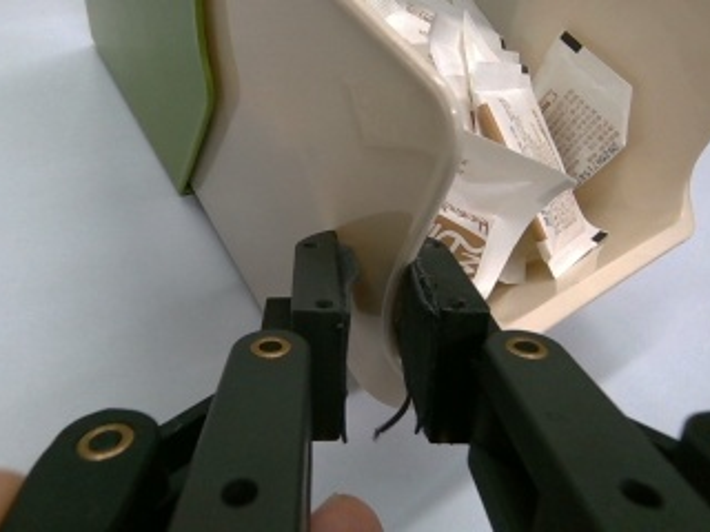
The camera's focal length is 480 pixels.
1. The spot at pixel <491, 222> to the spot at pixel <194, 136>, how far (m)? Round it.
~0.10 m.
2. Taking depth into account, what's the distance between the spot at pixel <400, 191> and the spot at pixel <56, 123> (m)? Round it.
~0.19 m.
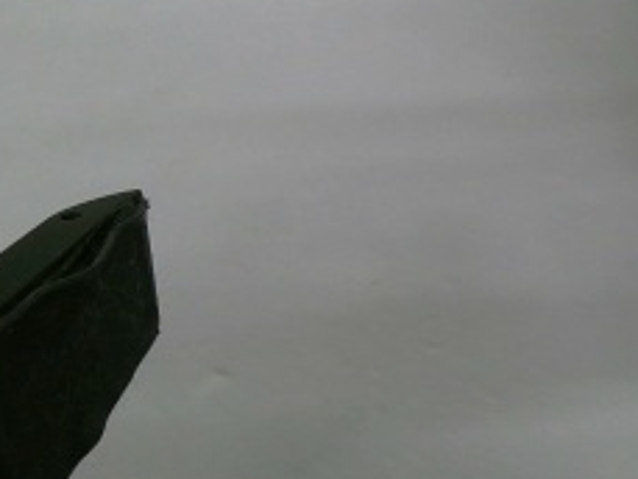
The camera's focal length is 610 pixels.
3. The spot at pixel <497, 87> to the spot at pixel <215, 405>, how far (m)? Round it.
~0.12 m.
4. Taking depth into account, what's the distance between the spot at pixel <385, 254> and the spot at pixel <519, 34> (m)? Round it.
~0.09 m.
